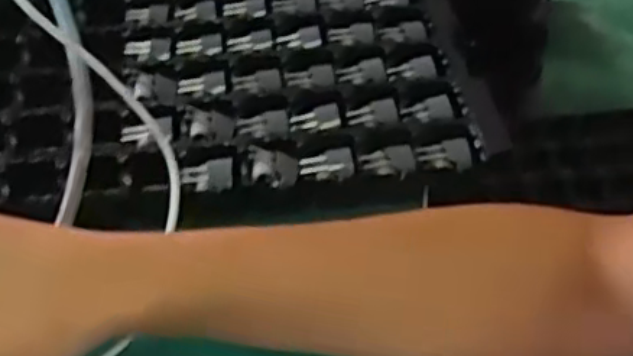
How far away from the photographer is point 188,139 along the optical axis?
47.4cm

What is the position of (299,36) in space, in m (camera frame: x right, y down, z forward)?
(-0.011, -0.090, 0.538)

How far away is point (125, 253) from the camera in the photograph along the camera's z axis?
1.097 feet

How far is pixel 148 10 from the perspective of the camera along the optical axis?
0.56 meters

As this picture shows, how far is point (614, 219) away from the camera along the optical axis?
0.41m

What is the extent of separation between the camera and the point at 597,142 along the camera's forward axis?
79.0 centimetres

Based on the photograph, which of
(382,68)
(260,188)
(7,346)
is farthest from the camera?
(382,68)

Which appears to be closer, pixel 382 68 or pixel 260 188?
pixel 260 188

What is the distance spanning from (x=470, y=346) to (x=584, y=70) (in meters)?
1.42

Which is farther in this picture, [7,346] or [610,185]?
[610,185]

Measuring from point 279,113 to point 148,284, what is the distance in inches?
7.27

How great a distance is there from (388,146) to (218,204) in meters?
0.10

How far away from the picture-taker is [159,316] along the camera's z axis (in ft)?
1.09

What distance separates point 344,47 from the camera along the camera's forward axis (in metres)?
0.53

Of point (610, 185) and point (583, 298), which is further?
point (610, 185)

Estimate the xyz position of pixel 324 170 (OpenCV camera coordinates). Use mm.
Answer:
(4, -4, 462)

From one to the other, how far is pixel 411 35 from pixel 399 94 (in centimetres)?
6.3

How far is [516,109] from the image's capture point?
3.941 feet

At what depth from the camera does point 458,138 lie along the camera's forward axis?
0.48 metres

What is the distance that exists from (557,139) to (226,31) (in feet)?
1.25

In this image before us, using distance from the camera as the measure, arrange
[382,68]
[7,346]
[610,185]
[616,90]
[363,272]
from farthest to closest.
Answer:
[616,90], [610,185], [382,68], [363,272], [7,346]

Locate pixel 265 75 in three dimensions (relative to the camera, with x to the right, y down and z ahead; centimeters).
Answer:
(-3.1, -6.2, 51.4)

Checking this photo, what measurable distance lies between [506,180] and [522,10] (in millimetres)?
350
